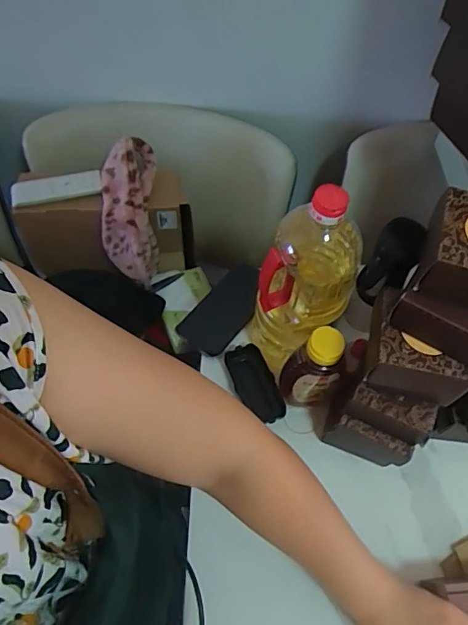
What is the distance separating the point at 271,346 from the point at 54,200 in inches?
15.82

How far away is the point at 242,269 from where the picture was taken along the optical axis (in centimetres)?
71.5

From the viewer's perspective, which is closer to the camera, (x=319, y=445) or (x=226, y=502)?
(x=226, y=502)

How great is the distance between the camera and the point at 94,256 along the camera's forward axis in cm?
79.3

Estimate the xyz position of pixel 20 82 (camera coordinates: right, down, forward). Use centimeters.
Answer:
(-42.1, -45.2, 93.7)

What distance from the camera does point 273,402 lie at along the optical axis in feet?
2.21

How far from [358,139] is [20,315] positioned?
69.4 centimetres

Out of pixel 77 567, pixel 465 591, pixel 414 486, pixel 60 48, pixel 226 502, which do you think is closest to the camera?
pixel 77 567

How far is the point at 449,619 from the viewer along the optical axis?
44.7 centimetres

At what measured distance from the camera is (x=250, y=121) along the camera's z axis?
0.79m

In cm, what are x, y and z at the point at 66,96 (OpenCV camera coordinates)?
(-32.5, -42.0, 92.7)

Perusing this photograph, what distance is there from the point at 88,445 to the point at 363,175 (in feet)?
2.32

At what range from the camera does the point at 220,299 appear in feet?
2.27

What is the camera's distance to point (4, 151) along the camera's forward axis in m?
0.95

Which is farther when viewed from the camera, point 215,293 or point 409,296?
point 215,293

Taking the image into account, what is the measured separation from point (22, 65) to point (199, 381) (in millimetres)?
809

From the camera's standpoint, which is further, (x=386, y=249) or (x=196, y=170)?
(x=196, y=170)

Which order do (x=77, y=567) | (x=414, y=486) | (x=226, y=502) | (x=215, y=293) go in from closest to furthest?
(x=77, y=567), (x=226, y=502), (x=414, y=486), (x=215, y=293)

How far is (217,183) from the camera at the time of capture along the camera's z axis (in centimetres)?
87.5

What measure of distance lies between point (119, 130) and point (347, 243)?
1.614ft

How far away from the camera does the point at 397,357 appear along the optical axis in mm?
434

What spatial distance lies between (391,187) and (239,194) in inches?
10.75

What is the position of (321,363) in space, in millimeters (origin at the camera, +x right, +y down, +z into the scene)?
(97, 57, 529)
